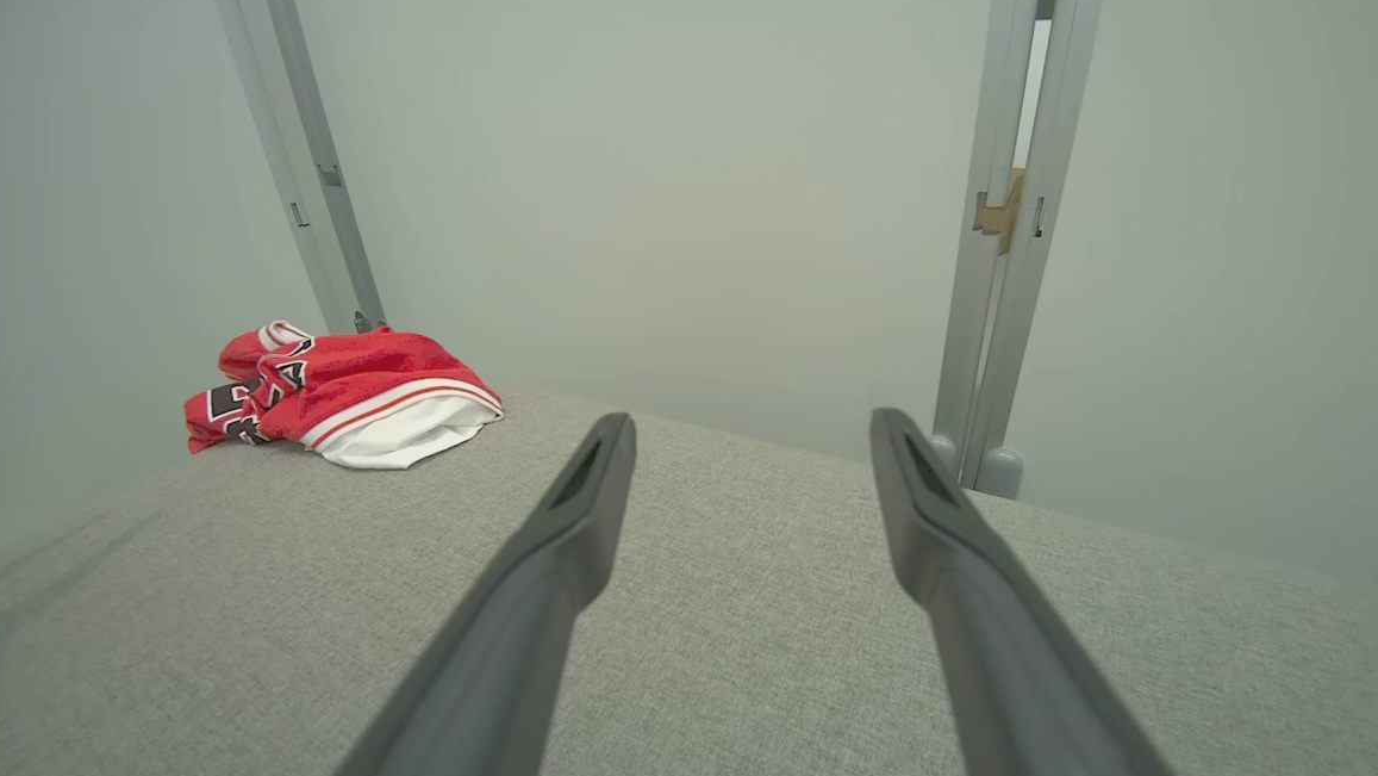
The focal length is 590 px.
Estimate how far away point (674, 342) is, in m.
0.773
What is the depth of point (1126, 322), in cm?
52.4
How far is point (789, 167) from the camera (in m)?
0.609
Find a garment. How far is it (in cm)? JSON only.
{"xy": [338, 395], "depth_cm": 41.4}
